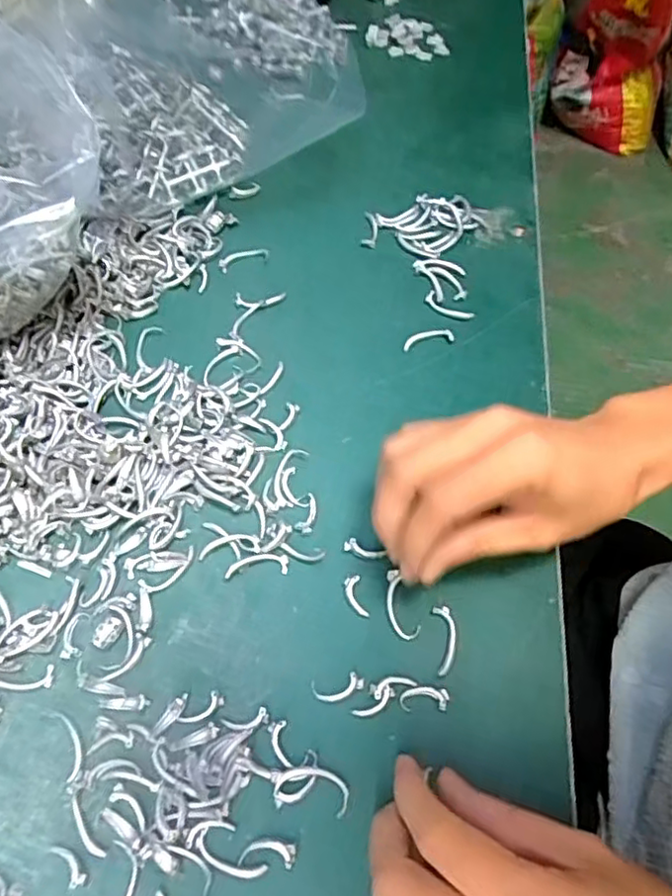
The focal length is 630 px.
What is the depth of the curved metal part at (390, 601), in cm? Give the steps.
Opposite edges: (387, 571), (413, 640)
Real size ≈ 3.4 cm
Size in the image = √((413 - 387)² + (640 - 571)²) = 74 px
Depth = focal length × real size / size in the image = 630 × 3.4 / 74 = 28.9 cm
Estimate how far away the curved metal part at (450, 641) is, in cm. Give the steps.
Opposite edges: (441, 606), (448, 673)
Real size ≈ 3.0 cm
Size in the image = √((448 - 441)² + (673 - 606)²) = 67 px
Depth = focal length × real size / size in the image = 630 × 3.0 / 67 = 28.2 cm
